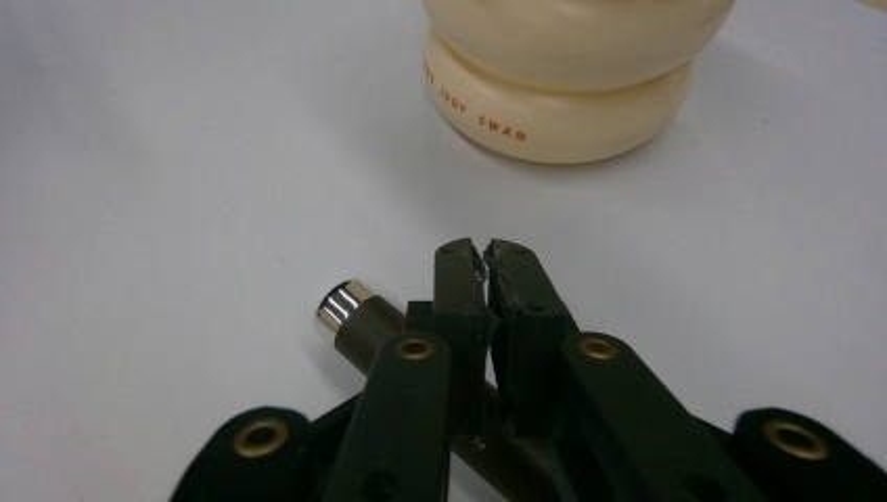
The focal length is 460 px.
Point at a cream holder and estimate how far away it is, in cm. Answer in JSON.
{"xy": [559, 74], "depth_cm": 13.1}
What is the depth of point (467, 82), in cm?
15.1
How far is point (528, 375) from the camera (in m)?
0.074
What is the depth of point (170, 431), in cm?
12.3
